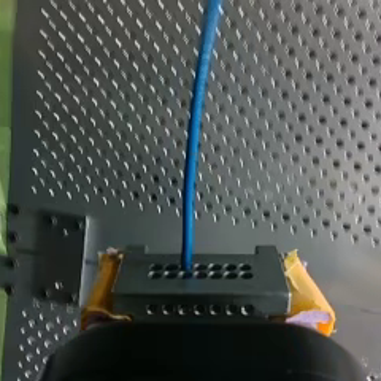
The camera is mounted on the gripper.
Query: what depth is the spot at <24, 86> at
Result: 20.2 inches.
Query: In this picture, how far from the camera is the spot at <94, 57>?
Result: 19.6 inches.
Query: What distance is there between the spot at <327, 37> and the spot at <24, 86>?
Result: 12.4 inches.
Query: Could you work out the distance between the spot at <199, 226> and the spot at <50, 21>?
Result: 10.4 inches.
